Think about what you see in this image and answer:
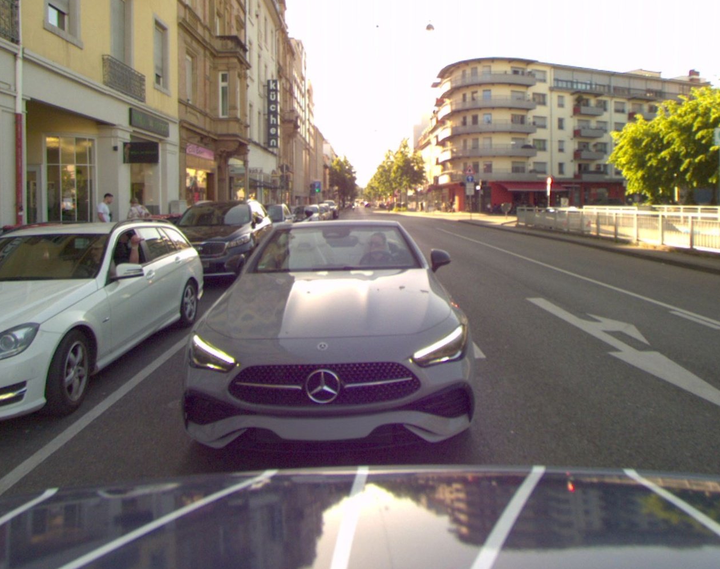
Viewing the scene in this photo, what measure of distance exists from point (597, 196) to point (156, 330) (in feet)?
230

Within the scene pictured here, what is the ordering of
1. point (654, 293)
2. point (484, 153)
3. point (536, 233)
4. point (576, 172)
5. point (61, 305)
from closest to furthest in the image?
1. point (61, 305)
2. point (654, 293)
3. point (536, 233)
4. point (484, 153)
5. point (576, 172)

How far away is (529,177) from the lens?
5965 cm

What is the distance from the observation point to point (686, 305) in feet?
27.5

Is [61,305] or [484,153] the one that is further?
[484,153]

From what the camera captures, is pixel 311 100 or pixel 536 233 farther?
pixel 311 100

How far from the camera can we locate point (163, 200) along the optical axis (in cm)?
1780

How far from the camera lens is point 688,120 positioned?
28.3 m

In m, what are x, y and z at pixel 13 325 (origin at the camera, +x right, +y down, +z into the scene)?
(-2.57, 0.28, 3.97)

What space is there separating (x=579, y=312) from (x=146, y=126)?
13.6m

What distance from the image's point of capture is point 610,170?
66.8m

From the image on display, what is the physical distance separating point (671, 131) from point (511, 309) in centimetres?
2846

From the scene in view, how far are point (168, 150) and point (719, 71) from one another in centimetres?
4671

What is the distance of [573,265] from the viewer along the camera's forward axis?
13.3m

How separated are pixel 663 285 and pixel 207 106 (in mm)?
18593

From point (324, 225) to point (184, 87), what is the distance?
14189 millimetres

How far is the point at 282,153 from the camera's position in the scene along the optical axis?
143 feet

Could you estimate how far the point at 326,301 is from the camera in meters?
3.89

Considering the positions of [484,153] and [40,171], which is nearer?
[40,171]

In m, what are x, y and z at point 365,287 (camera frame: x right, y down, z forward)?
(0.05, 0.01, 4.44)

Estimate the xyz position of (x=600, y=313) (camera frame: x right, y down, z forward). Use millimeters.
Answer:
(3518, 389, 7701)

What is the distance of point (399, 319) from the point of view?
3571 mm

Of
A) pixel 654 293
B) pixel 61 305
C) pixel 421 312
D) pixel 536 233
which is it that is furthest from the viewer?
pixel 536 233
